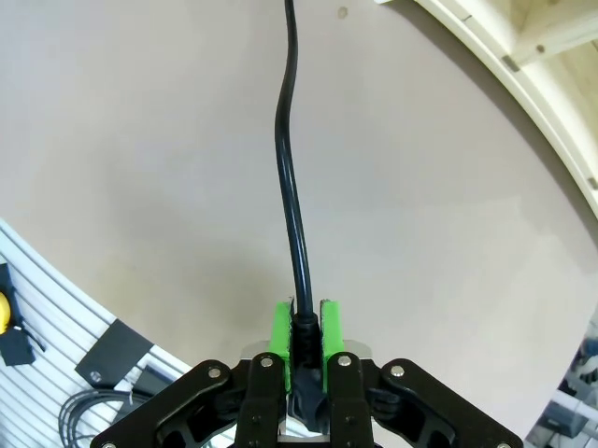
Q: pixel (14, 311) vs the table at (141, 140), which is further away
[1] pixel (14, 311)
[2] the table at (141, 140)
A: 1
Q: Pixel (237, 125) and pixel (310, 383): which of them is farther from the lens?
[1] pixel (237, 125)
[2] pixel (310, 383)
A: 1
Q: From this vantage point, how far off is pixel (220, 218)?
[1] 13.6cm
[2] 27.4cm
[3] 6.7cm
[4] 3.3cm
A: 2
